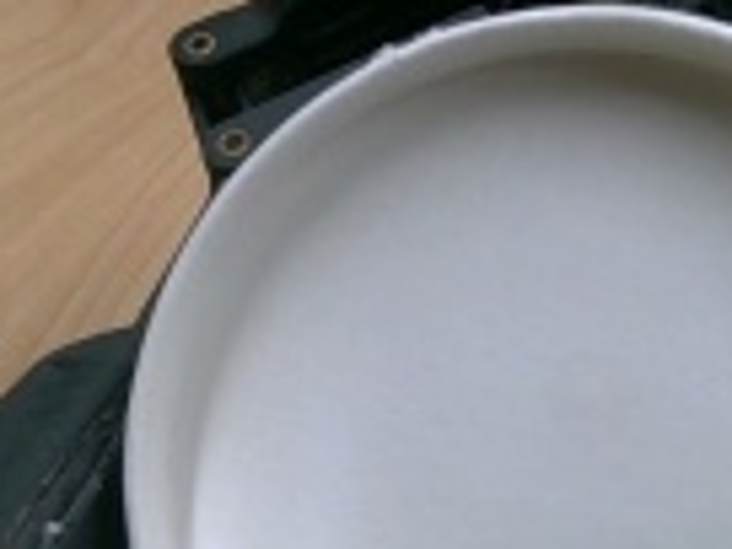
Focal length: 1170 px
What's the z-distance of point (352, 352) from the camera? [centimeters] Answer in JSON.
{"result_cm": 8.1}

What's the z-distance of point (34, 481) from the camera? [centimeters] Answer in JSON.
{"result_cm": 7.6}

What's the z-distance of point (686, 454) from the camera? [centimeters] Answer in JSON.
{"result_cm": 7.7}

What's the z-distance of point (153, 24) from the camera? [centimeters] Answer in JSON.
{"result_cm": 52.6}

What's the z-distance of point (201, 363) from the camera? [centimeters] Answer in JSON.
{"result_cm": 8.0}

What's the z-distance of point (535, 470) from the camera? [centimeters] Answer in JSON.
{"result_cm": 7.8}

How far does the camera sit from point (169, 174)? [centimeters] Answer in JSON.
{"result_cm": 43.1}

